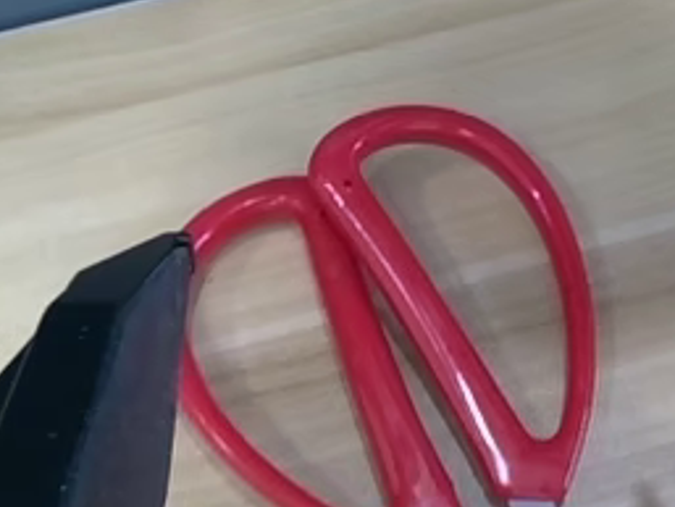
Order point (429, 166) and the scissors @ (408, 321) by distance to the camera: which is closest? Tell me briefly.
Between point (429, 166) and the scissors @ (408, 321), the lens is nearest to the scissors @ (408, 321).
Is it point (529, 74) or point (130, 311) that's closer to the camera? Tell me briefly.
Of point (529, 74) and point (130, 311), the shallower in depth is point (130, 311).
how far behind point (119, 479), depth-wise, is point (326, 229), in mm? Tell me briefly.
In this image, point (326, 229) is behind point (119, 479) by roughly 127 millimetres.
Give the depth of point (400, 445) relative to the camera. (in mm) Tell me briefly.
From where the picture was taken, point (400, 445) is about 200 millimetres away.
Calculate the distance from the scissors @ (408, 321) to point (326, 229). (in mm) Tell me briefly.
Measured point to point, the scissors @ (408, 321) and point (326, 229) are 29 millimetres apart.
